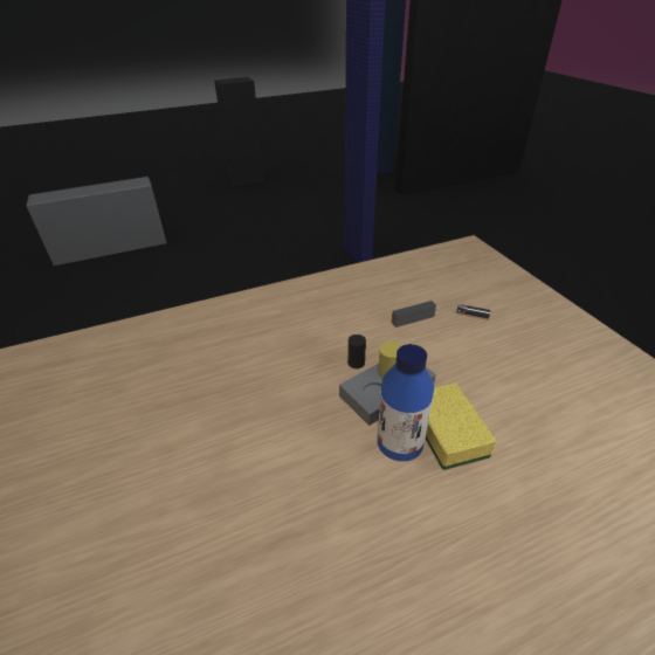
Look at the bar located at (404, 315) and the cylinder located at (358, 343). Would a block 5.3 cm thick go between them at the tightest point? Yes
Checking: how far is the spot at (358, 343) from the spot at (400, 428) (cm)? About 16.0 cm
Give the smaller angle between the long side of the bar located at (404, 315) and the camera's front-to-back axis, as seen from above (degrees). About 69 degrees
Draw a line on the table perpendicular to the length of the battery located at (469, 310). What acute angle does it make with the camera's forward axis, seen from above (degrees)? About 20 degrees
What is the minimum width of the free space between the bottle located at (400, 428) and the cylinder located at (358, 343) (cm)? About 10.4 cm
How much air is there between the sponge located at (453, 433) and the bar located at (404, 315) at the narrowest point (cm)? About 15.7 cm
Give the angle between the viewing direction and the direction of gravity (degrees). About 51 degrees
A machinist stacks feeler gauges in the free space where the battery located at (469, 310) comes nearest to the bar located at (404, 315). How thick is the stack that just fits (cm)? About 3.6 cm
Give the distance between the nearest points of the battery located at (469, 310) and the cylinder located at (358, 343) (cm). About 18.5 cm
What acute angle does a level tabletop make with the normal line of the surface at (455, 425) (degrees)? About 90 degrees
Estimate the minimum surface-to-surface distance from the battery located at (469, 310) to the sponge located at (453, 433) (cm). About 18.4 cm
